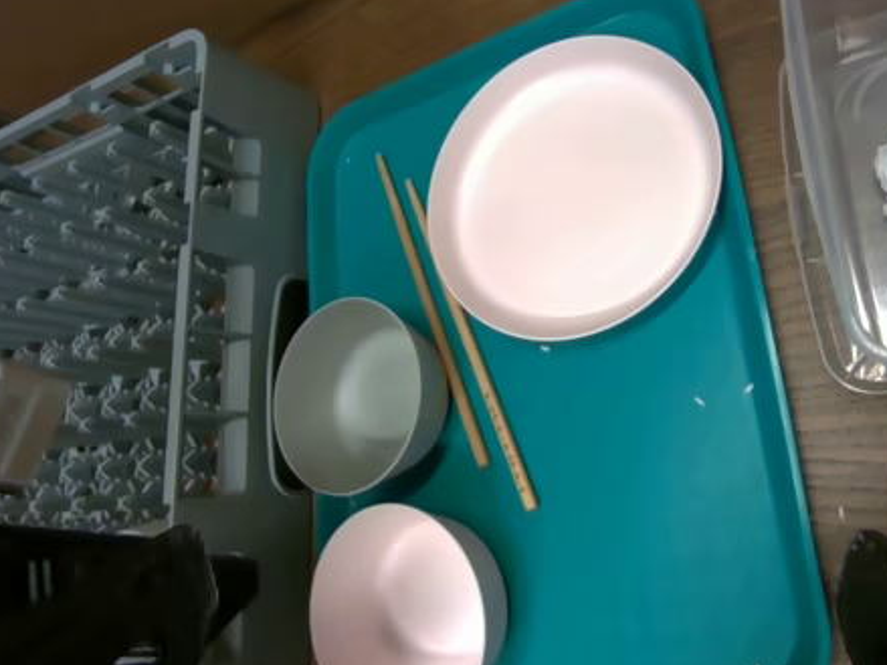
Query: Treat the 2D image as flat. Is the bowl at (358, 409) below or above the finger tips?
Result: above
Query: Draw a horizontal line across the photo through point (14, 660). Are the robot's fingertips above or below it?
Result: above
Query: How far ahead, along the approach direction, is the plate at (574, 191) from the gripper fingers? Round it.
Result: 33 cm
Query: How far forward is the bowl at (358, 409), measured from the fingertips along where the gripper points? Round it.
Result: 31 cm
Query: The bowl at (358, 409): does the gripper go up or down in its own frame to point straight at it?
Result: down
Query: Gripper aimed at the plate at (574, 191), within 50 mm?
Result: yes
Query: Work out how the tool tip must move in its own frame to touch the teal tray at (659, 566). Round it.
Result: 7 cm right; 18 cm down; 18 cm forward
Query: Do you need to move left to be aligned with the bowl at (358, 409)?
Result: yes
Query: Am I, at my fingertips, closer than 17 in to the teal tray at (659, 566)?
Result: yes
